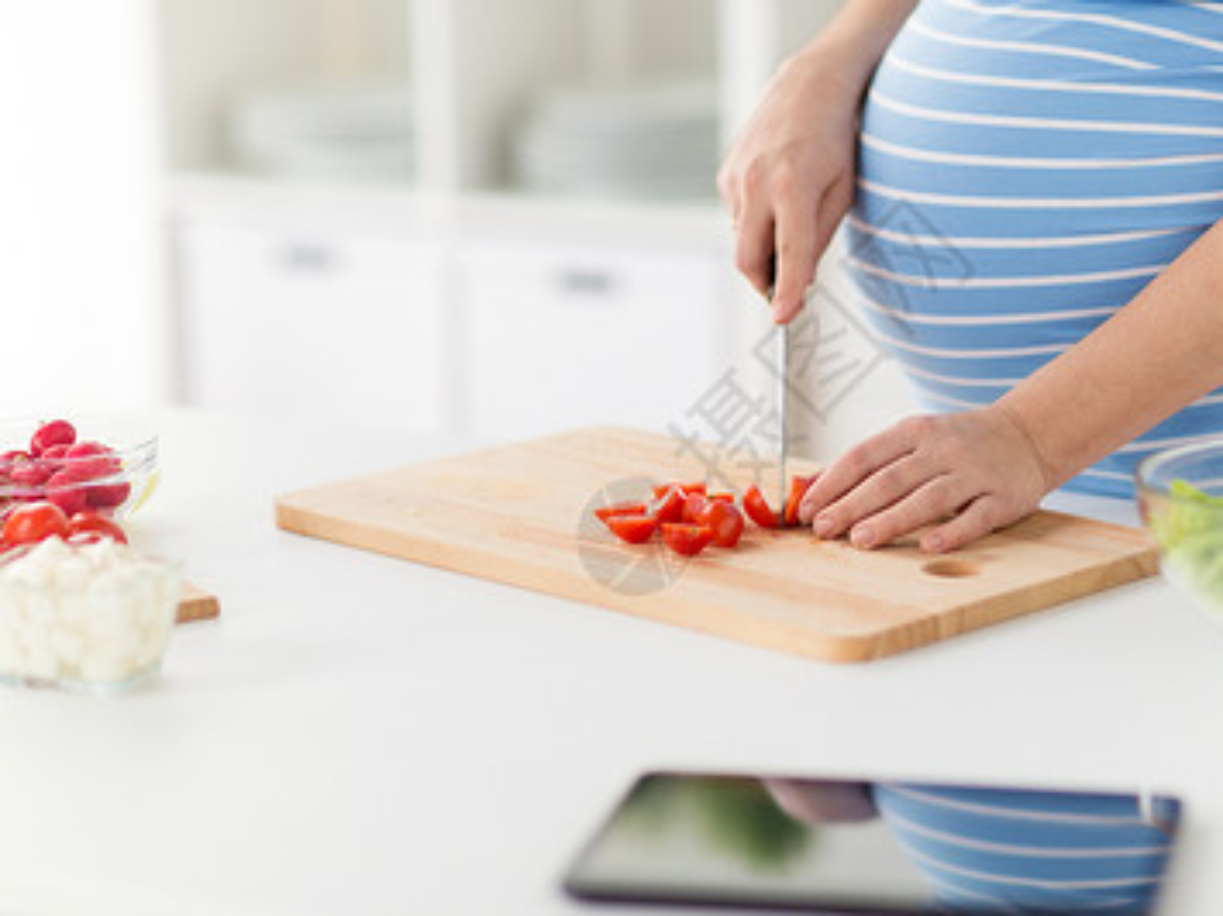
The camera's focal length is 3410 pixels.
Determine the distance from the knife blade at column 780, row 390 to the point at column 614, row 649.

about 26.6 cm

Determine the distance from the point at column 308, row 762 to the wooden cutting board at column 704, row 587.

about 23.6 cm

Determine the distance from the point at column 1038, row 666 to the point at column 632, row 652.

about 17.8 cm

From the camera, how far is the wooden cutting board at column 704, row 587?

about 154.2 cm

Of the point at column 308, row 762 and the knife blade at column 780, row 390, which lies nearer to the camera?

the point at column 308, row 762

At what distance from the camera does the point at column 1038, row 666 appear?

about 148.1 cm

